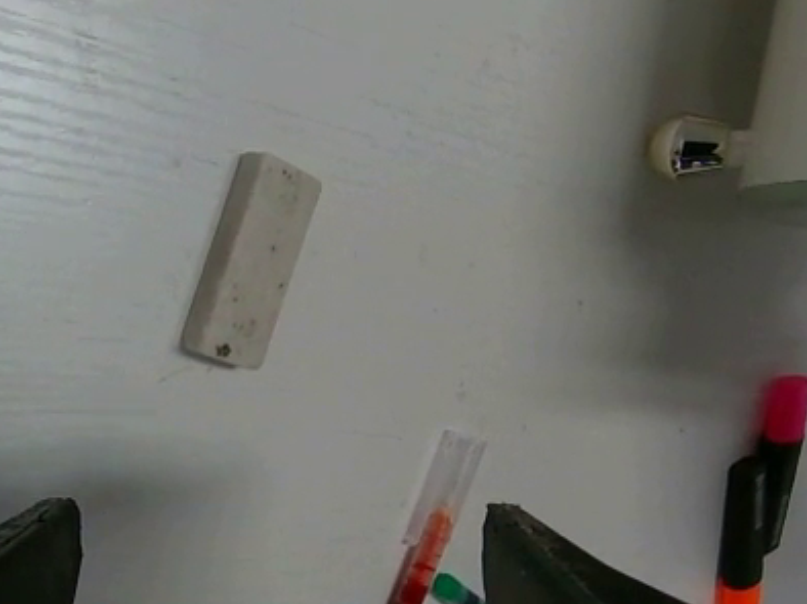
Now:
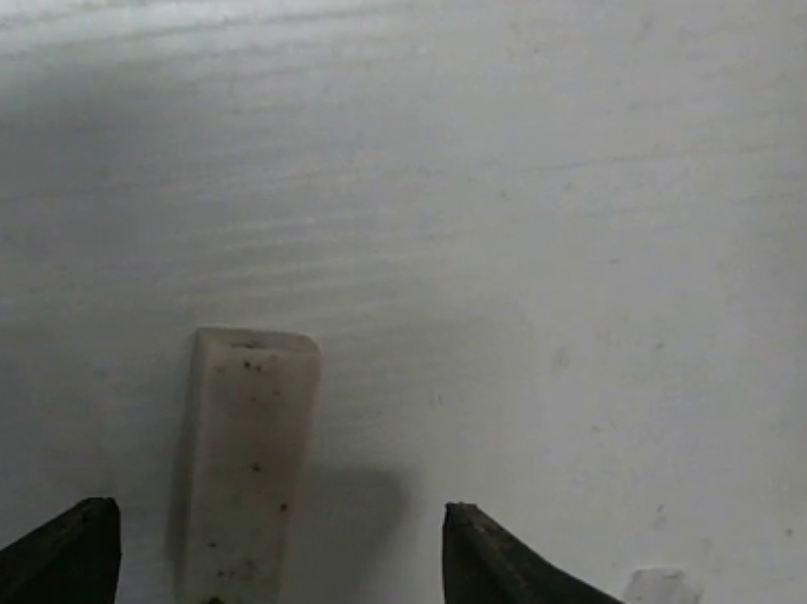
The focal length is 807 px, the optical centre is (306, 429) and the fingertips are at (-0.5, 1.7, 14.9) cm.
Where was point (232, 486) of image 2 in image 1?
[255, 255]
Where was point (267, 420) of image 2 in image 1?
[288, 214]
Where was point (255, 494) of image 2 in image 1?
[267, 267]
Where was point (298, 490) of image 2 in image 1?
[292, 273]
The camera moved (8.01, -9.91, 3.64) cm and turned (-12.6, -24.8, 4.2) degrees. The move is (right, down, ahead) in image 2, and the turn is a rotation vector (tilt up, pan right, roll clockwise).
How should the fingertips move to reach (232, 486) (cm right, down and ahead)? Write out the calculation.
Match in image 1: (255, 255)
Lens distortion: small
Corrected for the turn = (255, 255) rotated by (12.6, 24.8, -4.2) degrees = (608, 25)
Disparity in y = 25 - 486 = -461 px
Pixels from centre = 25 - 429 = -404 px
Depth = (focal length * move down - pixels from centre * move ahead) / disparity = (807 * (-9.91) - (-404) * 3.64) / (-461) = (-7997.37 - (-1470.56)) / (-461) = -6526.81 / (-461) = 14.2 cm
Right of the camera = (x - centre x) * depth / focal length = (232 - 306) * 14.2 / 807 = -1.3 cm
Down from the camera = (y - centre y) * depth / focal length = (486 - 429) * 14.2 / 807 = 1.0 cm
Offset = (right, down, depth) - fingertips = (-1.3, 1.0, 14.2) - (-0.5, 1.7, 14.9) = (-0.8, -0.7, -0.7) cm
Between the fingers? maybe
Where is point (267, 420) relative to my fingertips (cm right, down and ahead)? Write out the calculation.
Match in image 1: (288, 214)
Lens distortion: small
Corrected for the turn = (288, 214) rotated by (12.6, 24.8, -4.2) degrees = (648, -37)
Disparity in y = -37 - 420 = -457 px
Pixels from centre = -37 - 429 = -466 px
Depth = (focal length * move down - pixels from centre * move ahead) / disparity = (807 * (-9.91) - (-466) * 3.64) / (-457) = (-7997.37 - (-1696.24)) / (-457) = -6301.13 / (-457) = 13.8 cm
Right of the camera = (x - centre x) * depth / focal length = (267 - 306) * 13.8 / 807 = -0.7 cm
Down from the camera = (y - centre y) * depth / focal length = (420 - 429) * 13.8 / 807 = -0.2 cm
Offset = (right, down, depth) - fingertips = (-0.7, -0.2, 13.8) - (-0.5, 1.7, 14.9) = (-0.2, -1.9, -1.1) cm
Between the fingers? no
